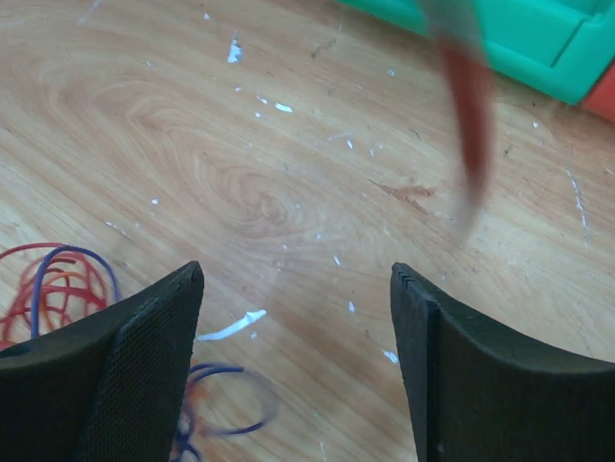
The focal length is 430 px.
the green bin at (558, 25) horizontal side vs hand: right
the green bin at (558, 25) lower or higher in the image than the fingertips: higher
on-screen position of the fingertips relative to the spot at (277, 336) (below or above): above
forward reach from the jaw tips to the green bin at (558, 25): 7.1cm
